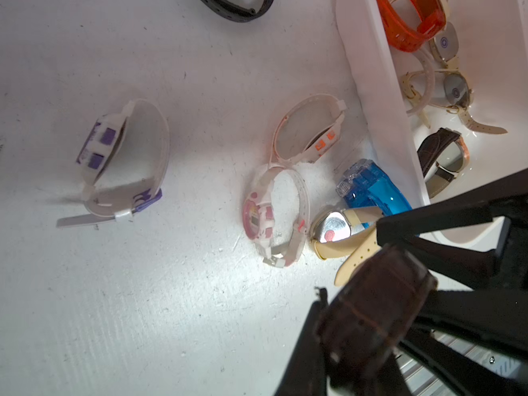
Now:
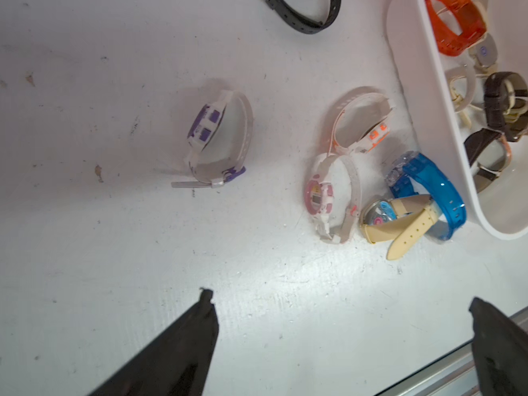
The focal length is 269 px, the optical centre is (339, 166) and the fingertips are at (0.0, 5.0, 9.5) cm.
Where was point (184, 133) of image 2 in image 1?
[73, 153]
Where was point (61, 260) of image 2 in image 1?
out of view
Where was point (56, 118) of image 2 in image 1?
out of view
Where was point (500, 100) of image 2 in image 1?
[459, 96]
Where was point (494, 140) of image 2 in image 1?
[452, 142]
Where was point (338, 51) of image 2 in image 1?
[278, 43]
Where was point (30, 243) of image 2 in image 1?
out of view
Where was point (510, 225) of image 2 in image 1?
[463, 234]
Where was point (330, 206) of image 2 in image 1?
[269, 230]
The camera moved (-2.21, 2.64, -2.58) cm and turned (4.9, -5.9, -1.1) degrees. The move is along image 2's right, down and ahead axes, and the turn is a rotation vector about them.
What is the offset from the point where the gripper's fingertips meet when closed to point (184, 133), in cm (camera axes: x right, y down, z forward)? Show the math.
In image 1: (73, 153)
Lens distortion: small
With the camera's turn undone = (73, 153) rotated by (-4.9, 5.9, 1.1) degrees = (123, 172)
Parallax in x = 123 - 184 = -61 px
Pixels from centre = 123 - 339 = -216 px
Depth = (focal length * move right - pixels from centre * move ahead) / parallax = (269 * (-2.21) - (-216) * (-2.58)) / (-61) = (-594.49 - 557.28) / (-61) = -1151.77 / (-61) = 18.9 cm
Right of the camera = (x - centre x) * depth / focal length = (184 - 339) * 18.9 / 269 = -10.9 cm
Down from the camera = (y - centre y) * depth / focal length = (133 - 166) * 18.9 / 269 = -2.3 cm
From the fingertips = (right, down, depth) - fingertips = (-10.9, -2.3, 18.9) - (0.0, 5.0, 9.5) = (-10.9, -7.3, 9.4) cm
Between the fingers? no
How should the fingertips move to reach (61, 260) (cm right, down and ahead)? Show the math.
In image 1: out of view, so can't triangulate
Depth ≈ 17.0 cm
Right of the camera ≈ -17.7 cm
Down from the camera ≈ 5.6 cm
From the fingertips = (right, down, depth) - fingertips = (-17.7, 5.6, 17.0) - (0.0, 5.0, 9.5) = (-17.7, 0.6, 7.5) cm
Between the fingers? no
